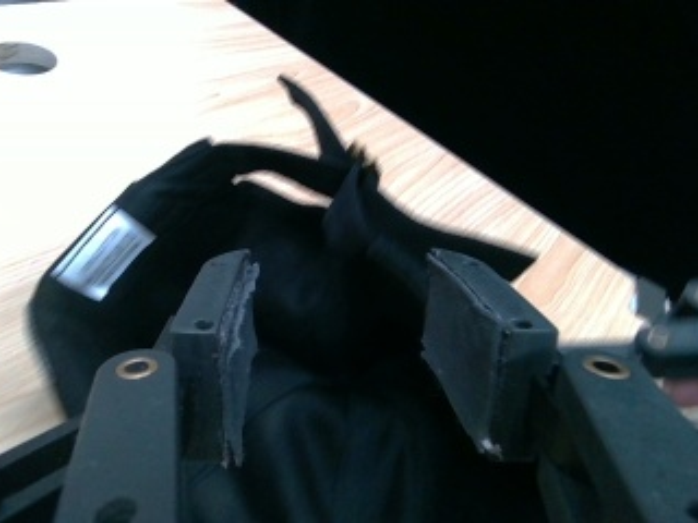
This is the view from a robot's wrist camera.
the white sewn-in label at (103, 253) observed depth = 17 centimetres
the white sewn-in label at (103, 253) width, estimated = 2 centimetres
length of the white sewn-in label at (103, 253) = 3 centimetres
